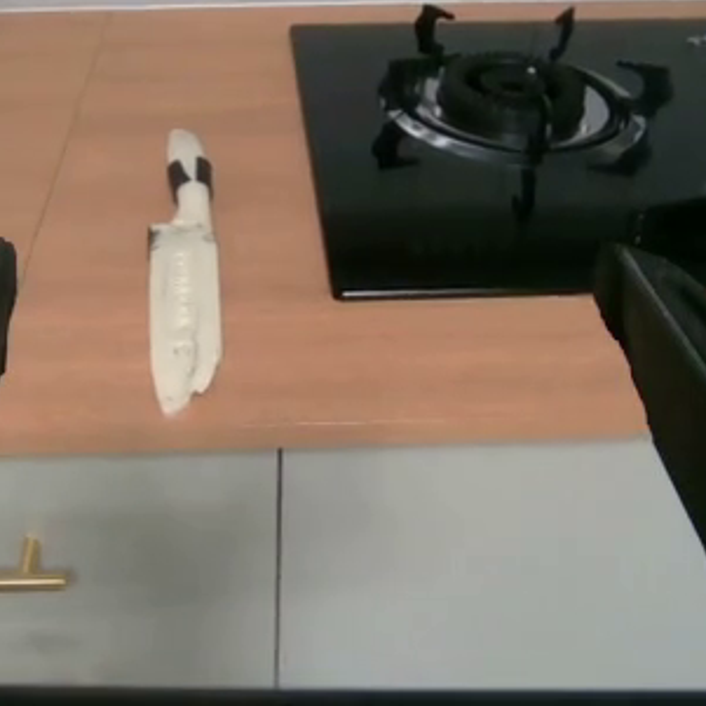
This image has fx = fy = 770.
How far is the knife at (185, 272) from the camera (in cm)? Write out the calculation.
Actual size ≈ 4.3 cm
Opposite edges: (148, 272), (219, 272)
Apparent size = 219 - 148 = 71 px
Distance = focal length · actual size / apparent size = 770 · 4.3 / 71 = 46.6 cm
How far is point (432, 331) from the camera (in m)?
0.444
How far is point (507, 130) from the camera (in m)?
0.601
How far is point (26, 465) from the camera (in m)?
0.425
